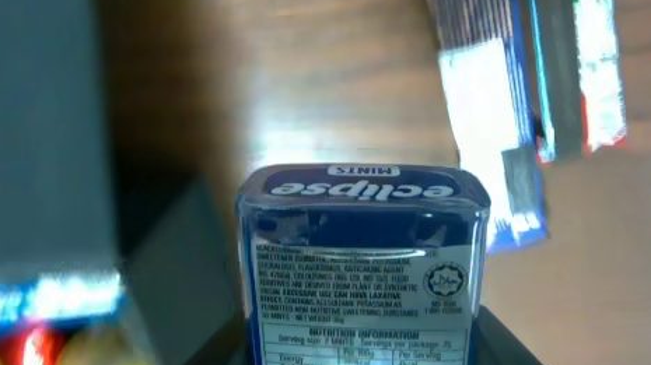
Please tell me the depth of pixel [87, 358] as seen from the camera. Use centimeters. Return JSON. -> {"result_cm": 20.8}
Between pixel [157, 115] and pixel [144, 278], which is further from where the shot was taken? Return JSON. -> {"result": "pixel [157, 115]"}
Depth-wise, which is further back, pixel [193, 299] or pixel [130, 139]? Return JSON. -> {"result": "pixel [130, 139]"}
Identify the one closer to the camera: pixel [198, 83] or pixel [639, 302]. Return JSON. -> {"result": "pixel [198, 83]"}
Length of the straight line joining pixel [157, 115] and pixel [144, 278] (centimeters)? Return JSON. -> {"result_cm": 8.5}
